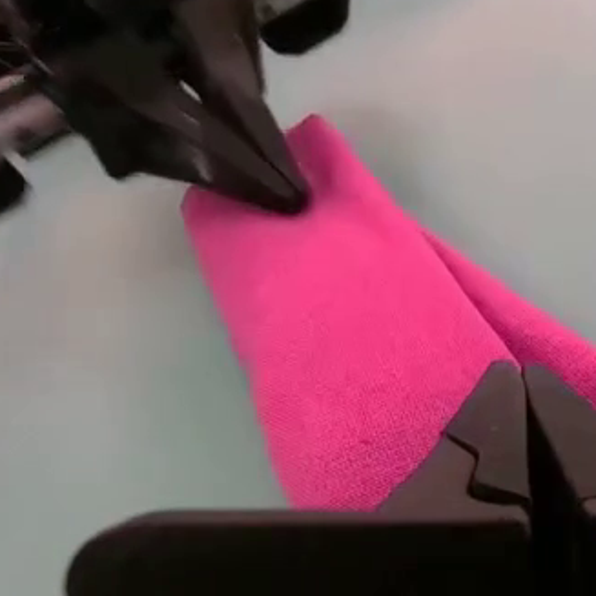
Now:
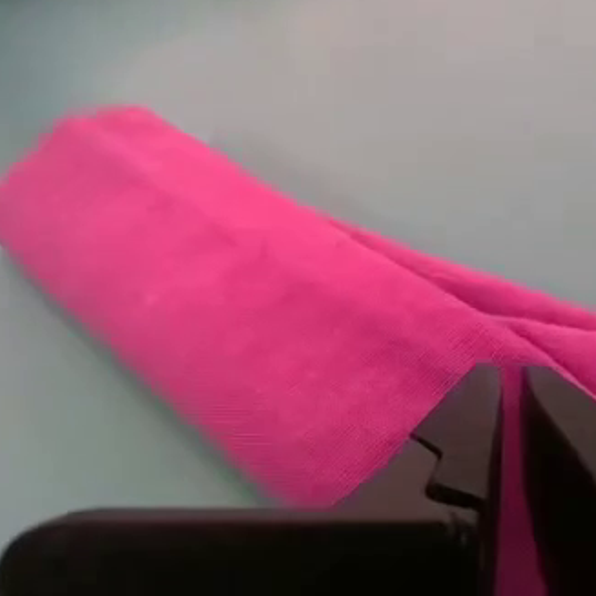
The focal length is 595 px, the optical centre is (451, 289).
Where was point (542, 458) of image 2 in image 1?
on the gripper
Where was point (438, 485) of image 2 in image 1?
on the gripper
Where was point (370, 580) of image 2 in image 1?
on the gripper
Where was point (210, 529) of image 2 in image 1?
on the gripper
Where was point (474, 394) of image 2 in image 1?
on the gripper
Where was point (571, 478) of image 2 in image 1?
on the gripper
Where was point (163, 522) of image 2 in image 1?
on the gripper
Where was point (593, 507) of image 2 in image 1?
on the gripper
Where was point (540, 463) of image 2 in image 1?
on the gripper
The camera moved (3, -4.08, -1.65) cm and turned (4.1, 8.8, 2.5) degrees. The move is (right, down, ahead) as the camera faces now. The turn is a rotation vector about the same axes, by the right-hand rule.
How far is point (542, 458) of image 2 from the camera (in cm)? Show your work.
Match in image 1: it moves with the camera, so can't triangulate
Depth by eye: about 8.2 cm
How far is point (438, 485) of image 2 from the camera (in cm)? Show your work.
Match in image 1: it moves with the camera, so can't triangulate
Depth by eye: about 6.2 cm
